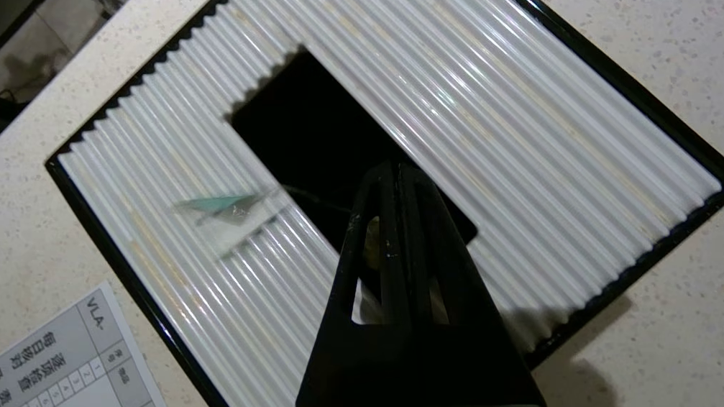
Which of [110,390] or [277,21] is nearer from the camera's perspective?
[277,21]

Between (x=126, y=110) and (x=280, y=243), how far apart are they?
6.2cm

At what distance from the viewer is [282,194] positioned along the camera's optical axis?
0.125 meters

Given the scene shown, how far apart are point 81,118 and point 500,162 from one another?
31.3 centimetres

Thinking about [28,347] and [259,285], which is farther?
[28,347]

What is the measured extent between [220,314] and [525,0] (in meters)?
0.119

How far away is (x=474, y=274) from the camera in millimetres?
90

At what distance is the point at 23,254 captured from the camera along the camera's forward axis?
1.025 ft

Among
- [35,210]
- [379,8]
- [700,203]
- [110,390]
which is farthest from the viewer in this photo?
[35,210]

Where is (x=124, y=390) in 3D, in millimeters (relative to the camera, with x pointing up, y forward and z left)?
(-113, 280, 144)

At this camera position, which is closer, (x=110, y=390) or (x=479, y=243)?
(x=479, y=243)

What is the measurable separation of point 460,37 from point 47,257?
1.022ft

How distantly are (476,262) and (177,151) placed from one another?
86mm

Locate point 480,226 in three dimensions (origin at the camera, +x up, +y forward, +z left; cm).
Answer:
(-0.6, 11.6, -2.9)

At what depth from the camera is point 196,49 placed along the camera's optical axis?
137 mm

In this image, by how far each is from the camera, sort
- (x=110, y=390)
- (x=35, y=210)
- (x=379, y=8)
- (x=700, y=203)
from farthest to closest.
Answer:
1. (x=35, y=210)
2. (x=110, y=390)
3. (x=379, y=8)
4. (x=700, y=203)

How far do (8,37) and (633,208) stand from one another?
72.35 inches

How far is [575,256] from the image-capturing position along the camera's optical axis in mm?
110

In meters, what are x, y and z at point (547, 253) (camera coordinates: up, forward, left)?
(-0.012, 0.112, -0.044)

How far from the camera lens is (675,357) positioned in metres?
0.235

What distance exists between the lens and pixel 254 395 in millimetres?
117

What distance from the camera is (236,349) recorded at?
120mm

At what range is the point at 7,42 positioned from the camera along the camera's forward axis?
142.8 centimetres
